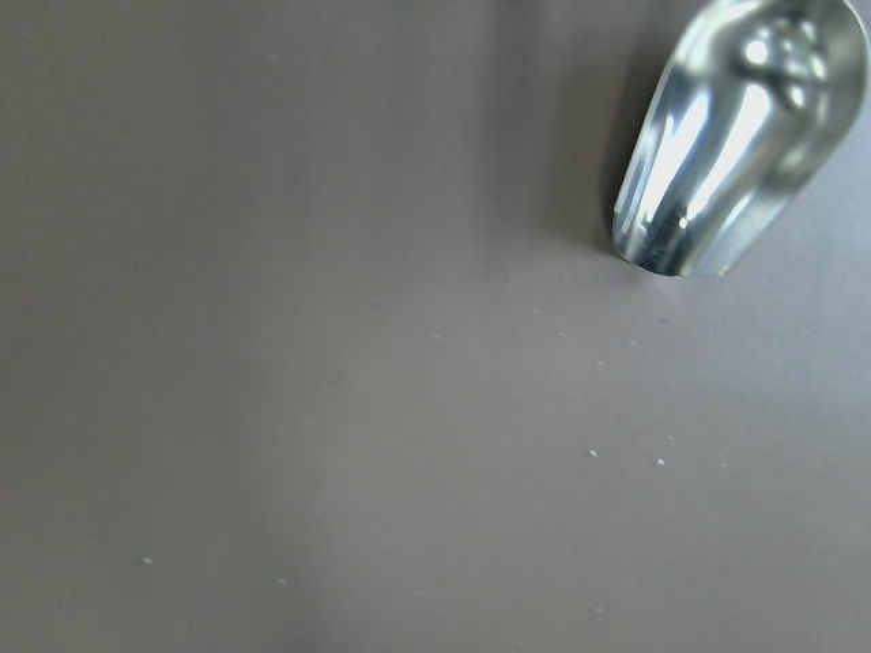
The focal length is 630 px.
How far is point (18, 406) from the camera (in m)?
0.291
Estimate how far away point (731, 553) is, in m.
0.347
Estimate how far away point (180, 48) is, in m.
0.288
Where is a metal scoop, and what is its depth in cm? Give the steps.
Location: (760, 89)
Endpoints: (652, 99), (821, 164)
Size in pixels = √((821 − 652)² + (164 − 99)²) = 181 px
True size ≈ 8.8 cm
Distance from the camera = focal length × true size / size in pixels = 630 × 8.8 / 181 = 30.6 cm
